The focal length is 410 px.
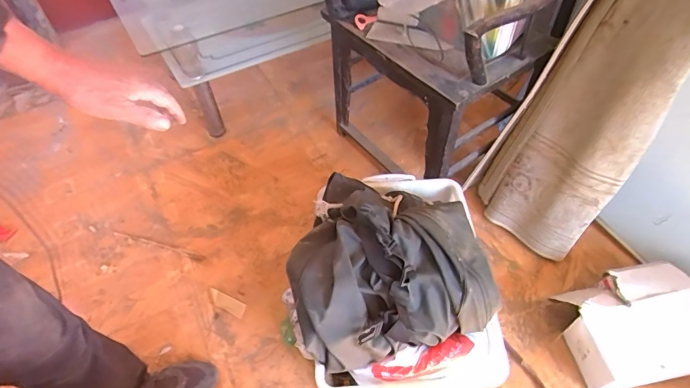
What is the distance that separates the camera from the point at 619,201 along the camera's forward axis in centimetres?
123.5

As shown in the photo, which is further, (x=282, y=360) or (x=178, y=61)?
(x=178, y=61)

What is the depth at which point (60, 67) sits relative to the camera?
452 millimetres

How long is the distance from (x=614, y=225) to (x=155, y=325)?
1.41 meters

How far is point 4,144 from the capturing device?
1.61m

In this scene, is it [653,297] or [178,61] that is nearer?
[653,297]

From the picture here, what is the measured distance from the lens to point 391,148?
1598 mm

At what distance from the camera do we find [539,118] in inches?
46.64

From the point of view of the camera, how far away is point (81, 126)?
173.7cm

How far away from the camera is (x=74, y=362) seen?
0.74 meters

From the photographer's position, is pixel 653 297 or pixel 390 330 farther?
pixel 653 297

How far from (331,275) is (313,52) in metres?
1.30

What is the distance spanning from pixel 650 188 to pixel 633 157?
0.855 ft

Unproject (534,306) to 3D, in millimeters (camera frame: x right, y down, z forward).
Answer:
(553, 329, 1162)

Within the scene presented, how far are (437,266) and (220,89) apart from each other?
1.32 meters

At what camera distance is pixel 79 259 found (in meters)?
1.31

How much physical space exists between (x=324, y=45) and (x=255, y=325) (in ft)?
3.84

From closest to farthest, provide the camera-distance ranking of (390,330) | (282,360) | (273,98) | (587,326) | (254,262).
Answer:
(390,330) < (587,326) < (282,360) < (254,262) < (273,98)

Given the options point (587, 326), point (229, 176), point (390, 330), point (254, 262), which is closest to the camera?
point (390, 330)

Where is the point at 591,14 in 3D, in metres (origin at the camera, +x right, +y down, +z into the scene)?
(0.613, -0.444, 1.002)

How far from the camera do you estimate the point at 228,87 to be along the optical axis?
69.09 inches

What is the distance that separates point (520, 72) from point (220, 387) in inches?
44.77

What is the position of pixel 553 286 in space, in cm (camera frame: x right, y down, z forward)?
(62.7, 27.7, 119.8)
